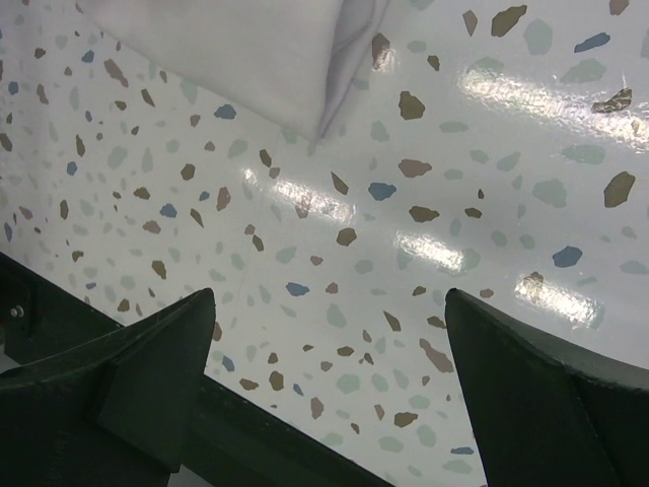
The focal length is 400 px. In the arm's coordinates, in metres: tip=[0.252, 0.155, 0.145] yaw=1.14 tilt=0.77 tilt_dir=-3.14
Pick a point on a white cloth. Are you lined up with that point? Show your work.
White cloth: pixel (285, 58)
Where the gripper would land if lowered straight down: (405, 240)
Offset right in the picture ≈ -0.076 m
Offset up in the picture ≈ 0.118 m
Picture right, in the arm's axes = (cos(yaw), sin(yaw)) = (cos(1.14), sin(1.14)) = (0.418, 0.909)
Picture up, in the arm's axes = (-sin(yaw), cos(yaw)) = (-0.909, 0.418)
Move = offset right * picture right + offset up * picture up = -0.076 * (0.418, 0.909) + 0.118 * (-0.909, 0.418) = (-0.139, -0.020) m
New position = tip + move = (0.252, 0.155) + (-0.139, -0.020) = (0.113, 0.135) m
Length of the move = sqrt((-0.139)^2 + (-0.020)^2) = 0.140 m
Lined up (within 0.02 m)? 0.140 >= 0.02, so no
